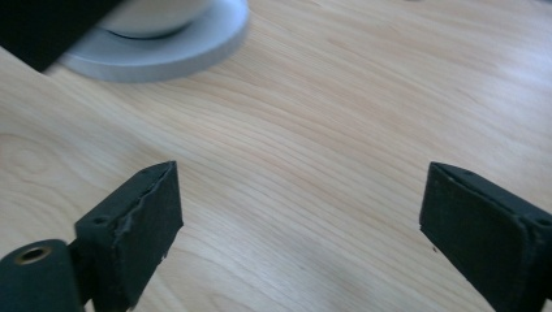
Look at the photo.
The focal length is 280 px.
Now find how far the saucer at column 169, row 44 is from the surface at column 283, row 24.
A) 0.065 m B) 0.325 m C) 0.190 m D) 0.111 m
D
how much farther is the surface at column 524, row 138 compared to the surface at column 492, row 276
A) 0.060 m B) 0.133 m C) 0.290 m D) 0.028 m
B
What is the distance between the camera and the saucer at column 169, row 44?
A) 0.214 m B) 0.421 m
A
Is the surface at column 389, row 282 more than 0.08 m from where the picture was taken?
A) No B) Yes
B
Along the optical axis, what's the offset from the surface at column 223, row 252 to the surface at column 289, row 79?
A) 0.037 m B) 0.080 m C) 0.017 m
B
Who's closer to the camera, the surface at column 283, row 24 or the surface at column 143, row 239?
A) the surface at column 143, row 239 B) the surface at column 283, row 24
A
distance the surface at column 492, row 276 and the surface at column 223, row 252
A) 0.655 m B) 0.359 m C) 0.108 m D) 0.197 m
C
